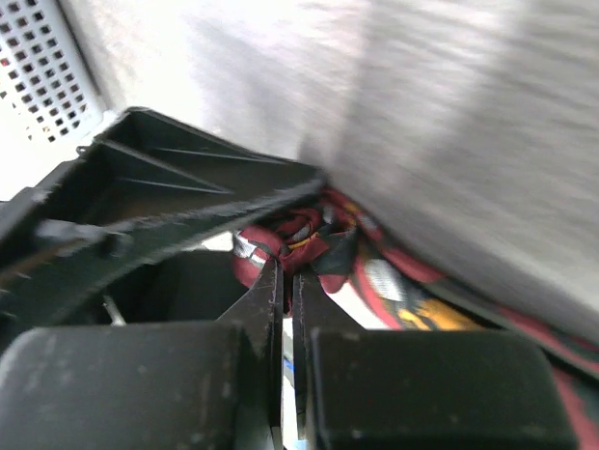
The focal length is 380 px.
Question: Distance of the spot at <278, 318> from the lens?
A. 17.8 cm
B. 8.9 cm
Answer: B.

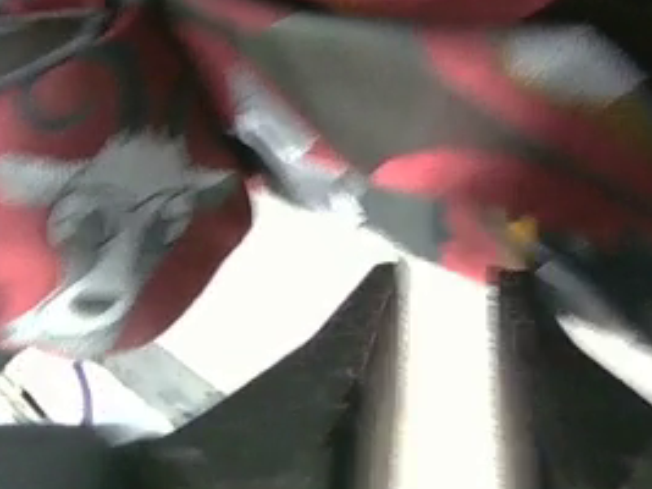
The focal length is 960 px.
Question: Distance of the spot at <67, 86> from the lens?
A. 15.9 cm
B. 9.1 cm
C. 5.2 cm
Answer: A.

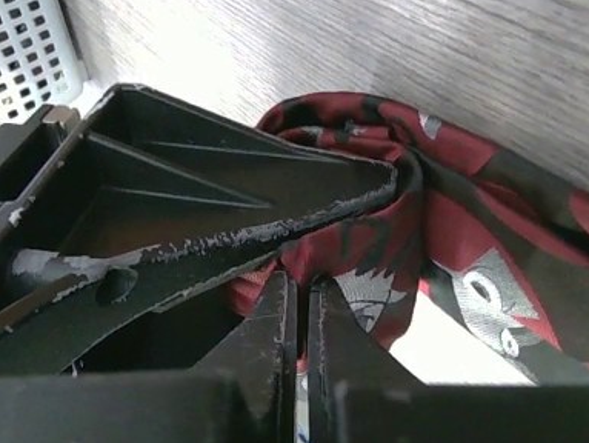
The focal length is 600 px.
Question: Distance of the spot at <529, 276> from the lens?
A. 13.6 cm
B. 9.1 cm
Answer: A.

